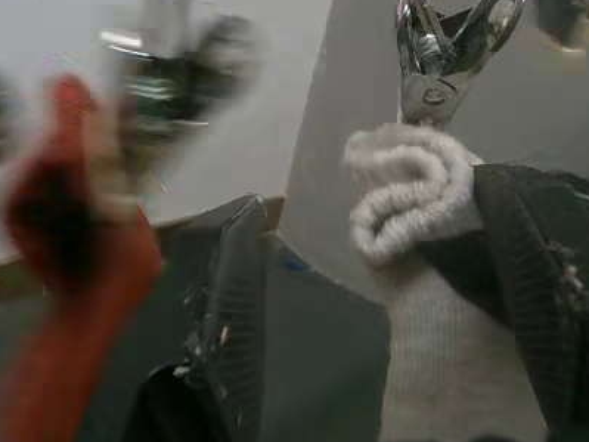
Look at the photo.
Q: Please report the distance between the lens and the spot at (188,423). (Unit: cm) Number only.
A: 7.1
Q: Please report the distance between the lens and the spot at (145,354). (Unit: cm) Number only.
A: 7.1
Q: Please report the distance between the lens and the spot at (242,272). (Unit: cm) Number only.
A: 8.8
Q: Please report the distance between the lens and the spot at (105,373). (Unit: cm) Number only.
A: 7.2
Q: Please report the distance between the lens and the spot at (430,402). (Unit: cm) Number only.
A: 11.9
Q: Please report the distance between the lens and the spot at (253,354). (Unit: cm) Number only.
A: 8.5
